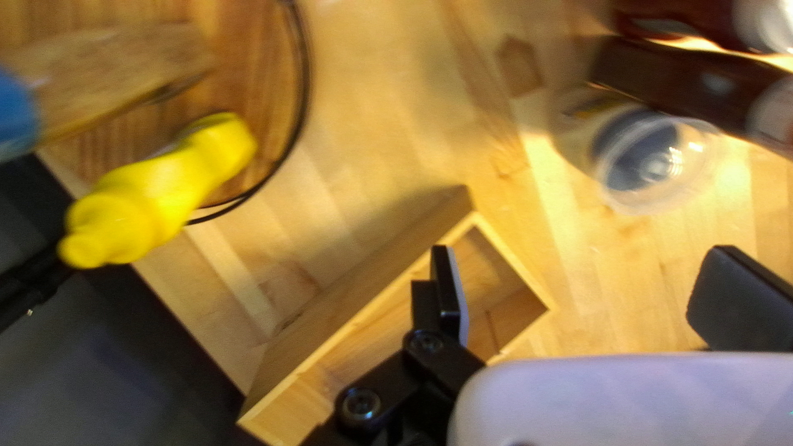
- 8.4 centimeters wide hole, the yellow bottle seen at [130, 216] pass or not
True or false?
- true
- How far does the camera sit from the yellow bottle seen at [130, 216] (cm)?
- The depth is 21.3 centimeters.
